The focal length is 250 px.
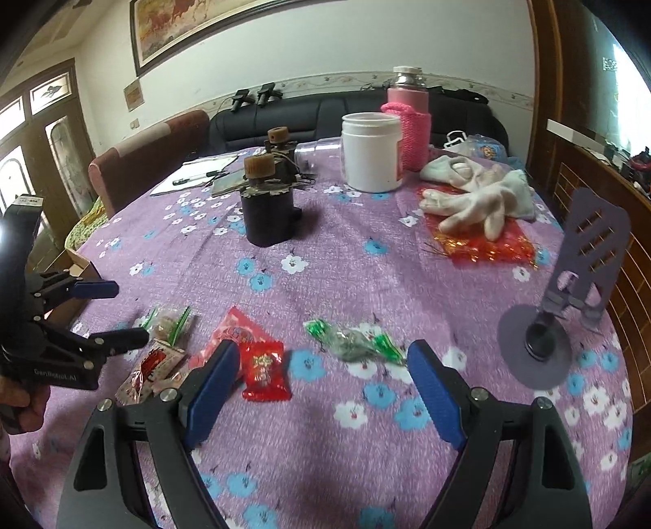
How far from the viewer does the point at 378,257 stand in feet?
0.677

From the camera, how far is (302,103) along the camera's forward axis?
1179mm

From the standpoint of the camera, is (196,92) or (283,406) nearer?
(283,406)

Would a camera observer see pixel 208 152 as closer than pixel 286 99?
No

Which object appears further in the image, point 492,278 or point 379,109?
point 379,109

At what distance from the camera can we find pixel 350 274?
0.218 meters

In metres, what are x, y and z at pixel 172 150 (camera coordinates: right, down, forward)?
(-0.995, -0.808, 1.274)

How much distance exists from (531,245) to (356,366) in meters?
0.215

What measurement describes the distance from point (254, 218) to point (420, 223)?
0.180m

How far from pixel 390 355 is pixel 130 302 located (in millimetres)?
279

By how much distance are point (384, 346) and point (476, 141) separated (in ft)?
3.411

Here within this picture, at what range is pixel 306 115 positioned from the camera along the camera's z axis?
3.864 ft

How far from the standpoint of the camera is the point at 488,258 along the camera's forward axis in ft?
0.660

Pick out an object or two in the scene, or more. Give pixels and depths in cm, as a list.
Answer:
- red packet (265, 372): 14.7 cm
- green twisted candy (358, 340): 15.6 cm

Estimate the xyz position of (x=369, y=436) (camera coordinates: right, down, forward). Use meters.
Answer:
(0.026, 0.095, 0.122)

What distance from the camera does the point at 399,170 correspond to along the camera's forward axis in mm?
318

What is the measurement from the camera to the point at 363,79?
45.15 inches

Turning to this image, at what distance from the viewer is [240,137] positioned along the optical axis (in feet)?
4.350
